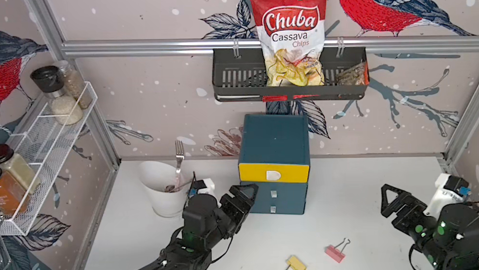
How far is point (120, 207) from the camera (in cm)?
110.0
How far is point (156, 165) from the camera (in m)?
1.025
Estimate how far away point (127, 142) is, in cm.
122.9
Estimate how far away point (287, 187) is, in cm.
97.9
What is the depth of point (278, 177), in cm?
93.2
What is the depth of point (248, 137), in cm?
97.9
